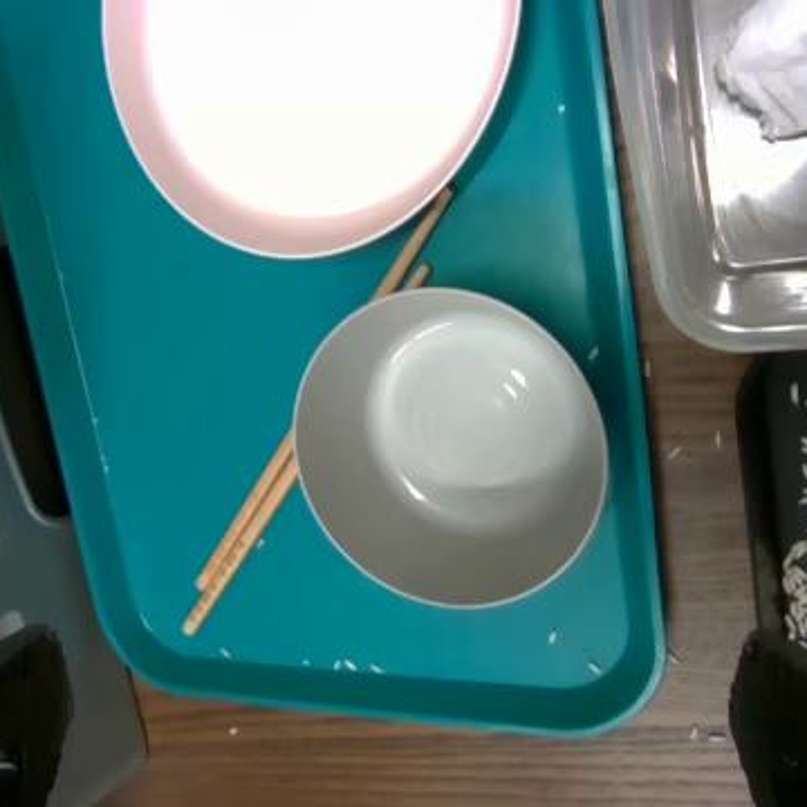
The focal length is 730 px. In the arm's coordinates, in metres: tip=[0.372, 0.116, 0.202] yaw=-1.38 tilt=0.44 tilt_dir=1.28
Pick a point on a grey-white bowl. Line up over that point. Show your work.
Grey-white bowl: pixel (451, 440)
Going straight down, the gripper lands at: (591, 397)
Gap right in the image ≈ -0.061 m
Gap up in the image ≈ -0.032 m
Image right, in the arm's axes = (cos(yaw), sin(yaw)) = (cos(-1.38), sin(-1.38)) = (0.190, -0.982)
Image up, in the arm's axes = (-sin(yaw), cos(yaw)) = (0.982, 0.190)
Move = gap right × image right + gap up × image up = -0.061 × (0.190, -0.982) + (-0.032) × (0.982, 0.190) = (-0.043, 0.054) m
Target = tip + move = (0.372, 0.116) + (-0.043, 0.054) = (0.329, 0.170) m
Distance to move = √((-0.043)² + 0.054²) = 0.069 m
Lined up already (within 0.02 m)? 0.069 ≥ 0.02, so no
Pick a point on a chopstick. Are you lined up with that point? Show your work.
Chopstick: pixel (220, 557)
Going straight down, the gripper lands at: (591, 397)
Gap right in the image ≈ -0.186 m
Gap up in the image ≈ -0.111 m
Image right, in the arm's axes = (cos(yaw), sin(yaw)) = (cos(-1.38), sin(-1.38)) = (0.190, -0.982)
Image up, in the arm's axes = (-sin(yaw), cos(yaw)) = (0.982, 0.190)
Move = gap right × image right + gap up × image up = -0.186 × (0.190, -0.982) + (-0.111) × (0.982, 0.190) = (-0.144, 0.162) m
Target = tip + move = (0.372, 0.116) + (-0.144, 0.162) = (0.228, 0.278) m
Distance to move = √((-0.144)² + 0.162²) = 0.217 m
Lined up (within 0.02 m)? 0.217 ≥ 0.02, so no
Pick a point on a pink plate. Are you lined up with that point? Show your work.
Pink plate: pixel (305, 104)
Going straight down, the gripper lands at: (591, 397)
Gap right in the image ≈ -0.130 m
Gap up in the image ≈ 0.107 m
Image right, in the arm's axes = (cos(yaw), sin(yaw)) = (cos(-1.38), sin(-1.38)) = (0.190, -0.982)
Image up, in the arm's axes = (-sin(yaw), cos(yaw)) = (0.982, 0.190)
Move = gap right × image right + gap up × image up = -0.130 × (0.190, -0.982) + 0.107 × (0.982, 0.190) = (0.080, 0.148) m
Target = tip + move = (0.372, 0.116) + (0.080, 0.148) = (0.452, 0.264) m
Distance to move = √(0.080² + 0.148²) = 0.168 m
Lined up (within 0.02 m)? 0.168 ≥ 0.02, so no
